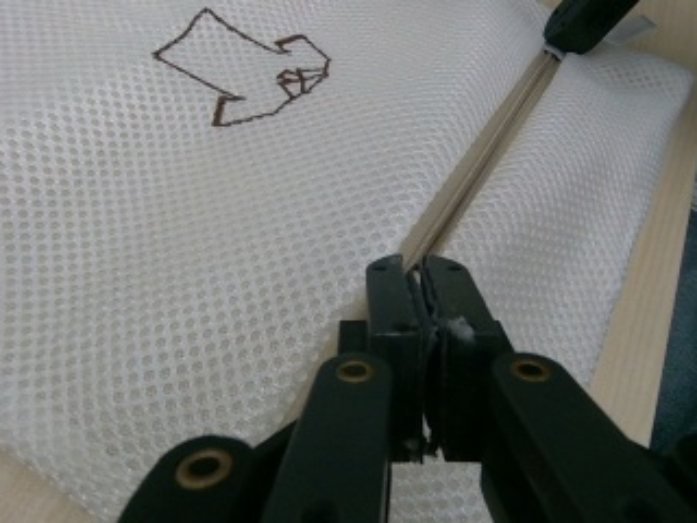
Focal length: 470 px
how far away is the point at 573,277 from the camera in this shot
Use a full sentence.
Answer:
In this image, the depth of the point at 573,277 is roughly 18.0 cm.
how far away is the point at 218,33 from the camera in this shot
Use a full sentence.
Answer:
In this image, the depth of the point at 218,33 is roughly 20.1 cm.
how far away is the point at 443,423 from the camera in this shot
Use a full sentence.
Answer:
In this image, the depth of the point at 443,423 is roughly 7.9 cm.
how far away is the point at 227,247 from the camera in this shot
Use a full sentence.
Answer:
In this image, the depth of the point at 227,247 is roughly 15.7 cm.
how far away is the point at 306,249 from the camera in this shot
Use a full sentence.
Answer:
In this image, the depth of the point at 306,249 is roughly 15.7 cm.
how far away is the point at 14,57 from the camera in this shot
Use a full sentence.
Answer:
In this image, the depth of the point at 14,57 is roughly 17.6 cm.
